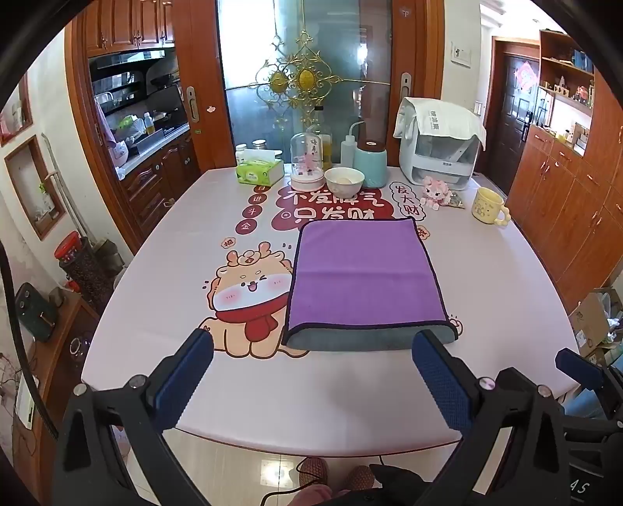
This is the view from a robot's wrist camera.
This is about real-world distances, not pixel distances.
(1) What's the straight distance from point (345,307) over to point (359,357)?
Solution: Roughly 3.7 inches.
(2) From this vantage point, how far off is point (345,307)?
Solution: Roughly 16.1 inches.
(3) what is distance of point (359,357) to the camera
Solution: Point (359,357) sits about 13.7 inches away.
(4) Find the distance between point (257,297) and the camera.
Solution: Approximately 17.2 inches.
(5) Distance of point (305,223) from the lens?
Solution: About 23.2 inches from the camera.
